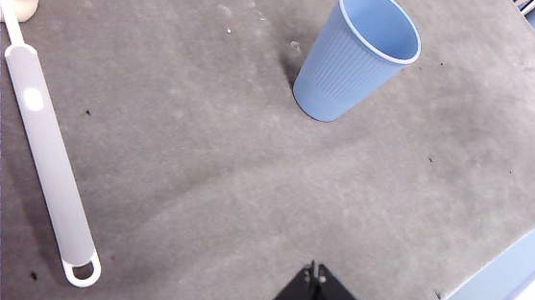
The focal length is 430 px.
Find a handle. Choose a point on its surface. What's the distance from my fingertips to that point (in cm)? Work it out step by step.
Where the fingertips would meet: pixel (314, 279), depth ≈ 13.3 cm
Handle: pixel (75, 243), depth ≈ 25.7 cm
Ahead = object depth − fingertip depth = 25.7 − 13.3 = 12.4 cm
Right of the fingertips ≈ -14.0 cm
Down from the fingertips ≈ 0.4 cm
Straight-line distance = √(ahead² + right² + down²) = √(12.4² + (-14.0)² + 0.4²) = 18.7 cm
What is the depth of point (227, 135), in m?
0.36
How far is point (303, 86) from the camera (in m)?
0.40
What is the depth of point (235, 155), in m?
0.36
